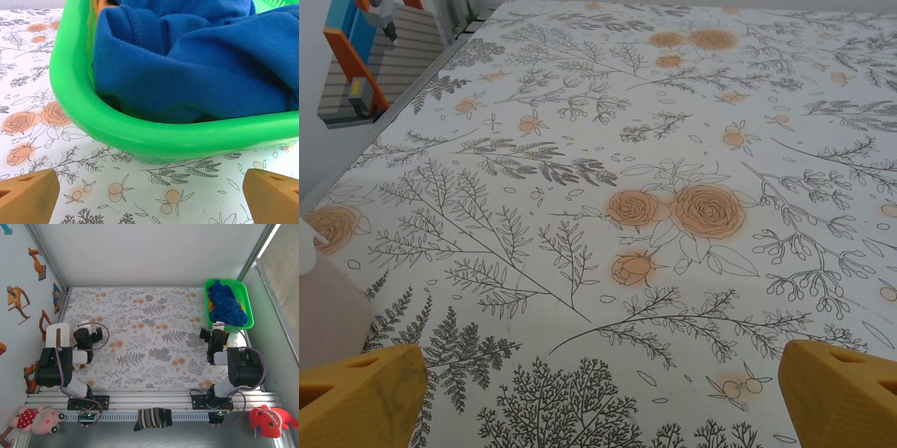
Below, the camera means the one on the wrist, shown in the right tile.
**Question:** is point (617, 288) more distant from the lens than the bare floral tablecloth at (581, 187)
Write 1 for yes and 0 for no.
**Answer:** 0

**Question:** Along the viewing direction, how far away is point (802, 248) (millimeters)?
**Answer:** 183 millimeters or so.

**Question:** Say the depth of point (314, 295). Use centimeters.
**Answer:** 13.0 centimeters from the camera.

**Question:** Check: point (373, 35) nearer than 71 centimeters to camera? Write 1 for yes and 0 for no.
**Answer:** 1

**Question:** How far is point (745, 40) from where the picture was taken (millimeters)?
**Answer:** 320 millimeters or so.

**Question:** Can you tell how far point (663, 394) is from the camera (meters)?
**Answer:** Approximately 0.144 meters.

